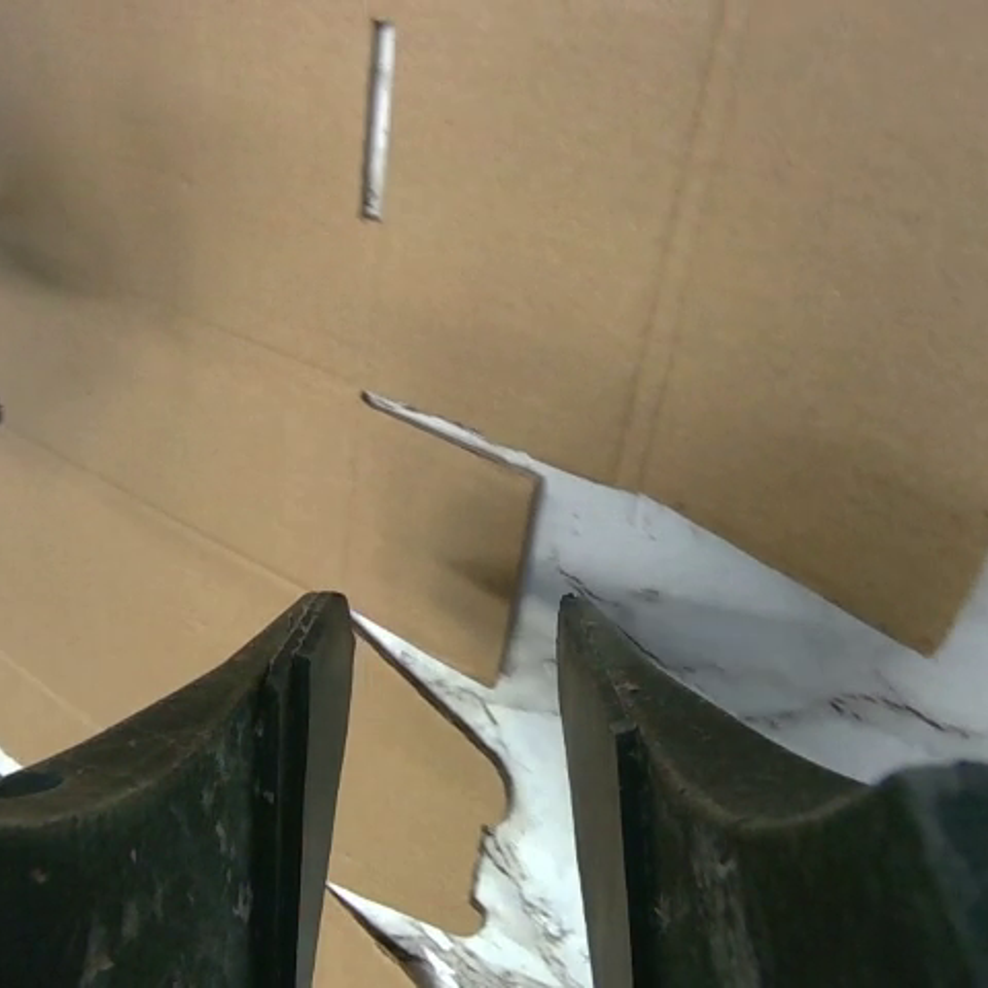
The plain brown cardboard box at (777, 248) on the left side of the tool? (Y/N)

N.

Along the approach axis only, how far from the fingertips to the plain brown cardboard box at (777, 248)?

1.8 centimetres.

